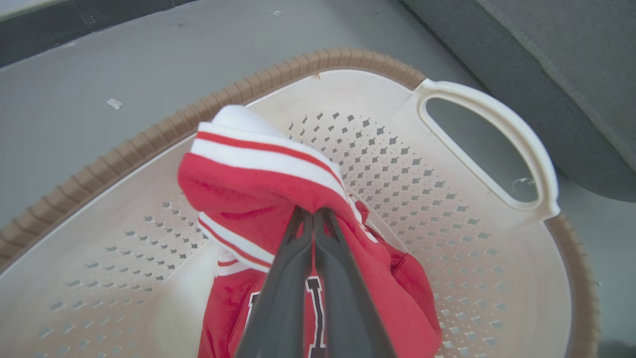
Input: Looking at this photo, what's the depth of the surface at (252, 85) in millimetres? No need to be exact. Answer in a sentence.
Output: The camera is separated from the surface at (252, 85) by 132 millimetres.
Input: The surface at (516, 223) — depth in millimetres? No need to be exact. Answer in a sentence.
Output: The scene depth at the surface at (516, 223) is 146 millimetres.
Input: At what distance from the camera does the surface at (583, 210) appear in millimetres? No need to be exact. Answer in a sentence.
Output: The picture puts the surface at (583, 210) at a depth of 362 millimetres.
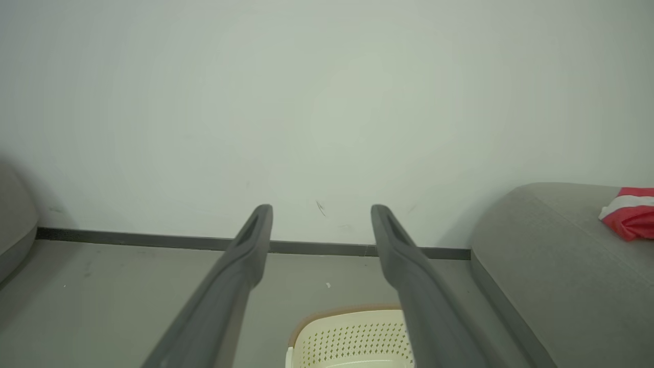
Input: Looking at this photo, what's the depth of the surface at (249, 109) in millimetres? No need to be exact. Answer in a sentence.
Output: The camera is separated from the surface at (249, 109) by 538 millimetres.
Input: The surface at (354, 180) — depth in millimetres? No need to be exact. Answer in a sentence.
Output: The scene depth at the surface at (354, 180) is 642 millimetres.
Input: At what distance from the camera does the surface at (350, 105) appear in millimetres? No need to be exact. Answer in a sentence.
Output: The picture puts the surface at (350, 105) at a depth of 543 millimetres.
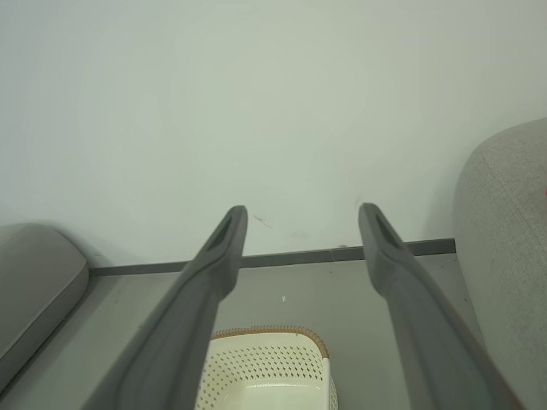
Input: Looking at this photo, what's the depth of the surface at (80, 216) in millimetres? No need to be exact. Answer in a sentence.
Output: The camera is separated from the surface at (80, 216) by 928 millimetres.
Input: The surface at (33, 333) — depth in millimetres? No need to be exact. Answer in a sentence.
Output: The scene depth at the surface at (33, 333) is 845 millimetres.
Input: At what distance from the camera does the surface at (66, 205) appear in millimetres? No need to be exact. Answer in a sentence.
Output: The picture puts the surface at (66, 205) at a depth of 914 millimetres.
